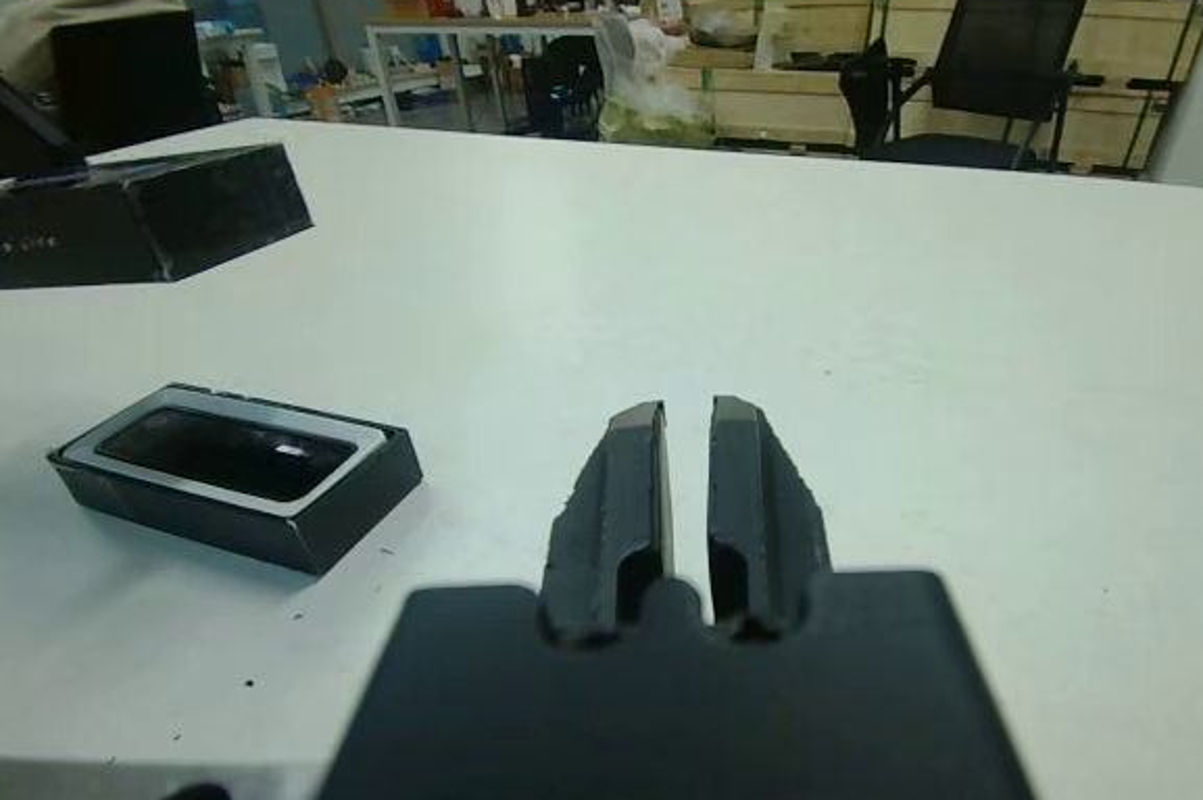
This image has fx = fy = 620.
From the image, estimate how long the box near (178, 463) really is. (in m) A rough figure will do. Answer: approx. 0.11 metres
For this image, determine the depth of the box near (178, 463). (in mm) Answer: approx. 193 millimetres
